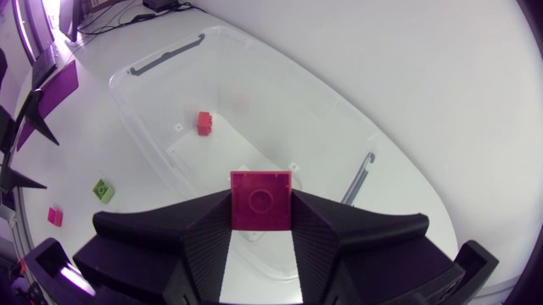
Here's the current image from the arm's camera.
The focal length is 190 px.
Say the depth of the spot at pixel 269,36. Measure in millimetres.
543 millimetres
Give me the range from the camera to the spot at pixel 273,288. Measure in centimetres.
23.5 centimetres
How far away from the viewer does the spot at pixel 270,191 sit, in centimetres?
9.7 centimetres
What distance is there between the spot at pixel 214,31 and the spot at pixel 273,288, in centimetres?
40.2 centimetres
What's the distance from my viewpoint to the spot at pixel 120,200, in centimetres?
25.7 centimetres
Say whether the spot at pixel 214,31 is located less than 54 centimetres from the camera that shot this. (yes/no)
yes
